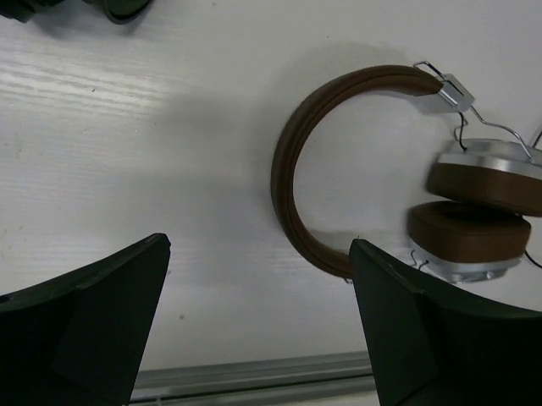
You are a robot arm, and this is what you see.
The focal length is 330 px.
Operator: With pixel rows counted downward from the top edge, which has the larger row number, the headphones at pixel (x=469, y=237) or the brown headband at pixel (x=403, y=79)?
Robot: the headphones
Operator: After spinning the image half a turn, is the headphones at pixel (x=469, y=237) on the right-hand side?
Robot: no
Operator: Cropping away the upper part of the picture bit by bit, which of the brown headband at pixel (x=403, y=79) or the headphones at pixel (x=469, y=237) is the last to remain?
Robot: the headphones
